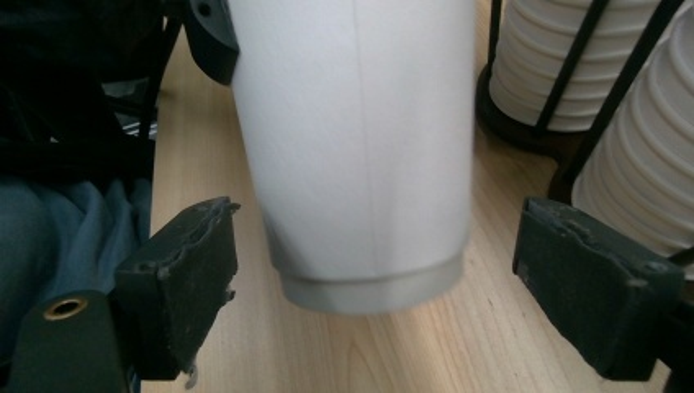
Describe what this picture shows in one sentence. A white paper cup is between two dark gripper jaws above a light wooden surface, with stacks of white ridged items in a black holder on the right.
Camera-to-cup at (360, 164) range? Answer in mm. Around 97 millimeters
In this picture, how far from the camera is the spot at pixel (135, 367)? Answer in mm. Around 65 millimeters
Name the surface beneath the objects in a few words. A light wood-grain surface.
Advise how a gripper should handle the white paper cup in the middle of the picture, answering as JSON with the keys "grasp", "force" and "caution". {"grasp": "close the jaws evenly on opposite sides of the cup", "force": "gentle", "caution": "avoid squeezing hard, since paper walls can crumple"}
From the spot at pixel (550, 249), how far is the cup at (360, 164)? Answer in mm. Around 50 millimeters
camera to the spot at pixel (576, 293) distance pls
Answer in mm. Around 74 millimeters
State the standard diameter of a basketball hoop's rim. A standard basketball rim is 18 inches (about 46 cm) in diameter.
